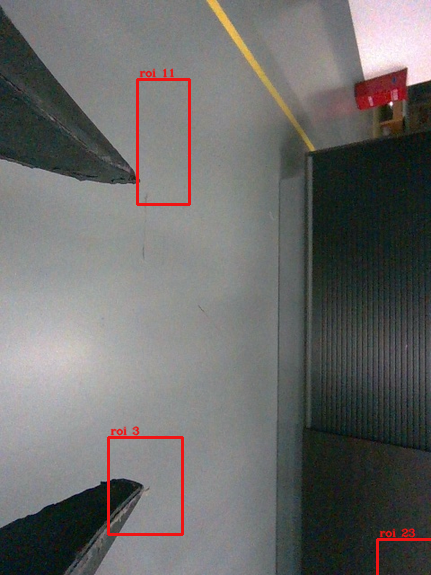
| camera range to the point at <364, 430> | 1575 millimeters |
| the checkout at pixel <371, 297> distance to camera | 1668 millimeters |
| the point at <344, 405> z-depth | 1644 millimeters |
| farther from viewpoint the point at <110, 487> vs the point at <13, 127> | the point at <110, 487> |
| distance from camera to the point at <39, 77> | 67 millimeters |
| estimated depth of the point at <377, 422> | 1552 millimeters |
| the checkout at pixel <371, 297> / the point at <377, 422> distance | 552 millimeters |
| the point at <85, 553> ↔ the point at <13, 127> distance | 89 millimeters |
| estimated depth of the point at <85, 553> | 75 millimeters |
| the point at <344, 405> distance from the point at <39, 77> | 1791 millimeters |
